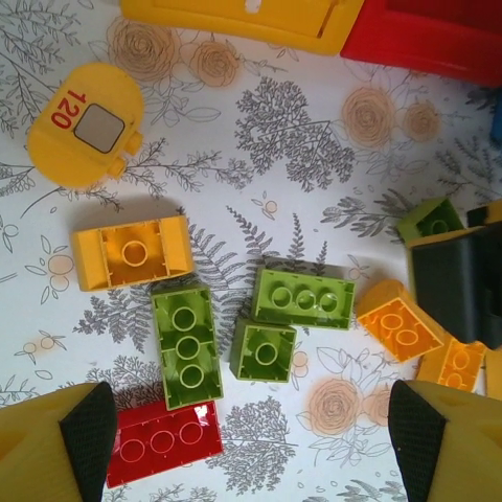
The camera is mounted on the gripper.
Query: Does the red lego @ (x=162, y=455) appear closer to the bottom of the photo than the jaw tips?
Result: yes
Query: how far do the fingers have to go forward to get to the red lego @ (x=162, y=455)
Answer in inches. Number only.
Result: 3.2
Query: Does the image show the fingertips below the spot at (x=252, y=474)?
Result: no
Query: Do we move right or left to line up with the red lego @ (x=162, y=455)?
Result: left
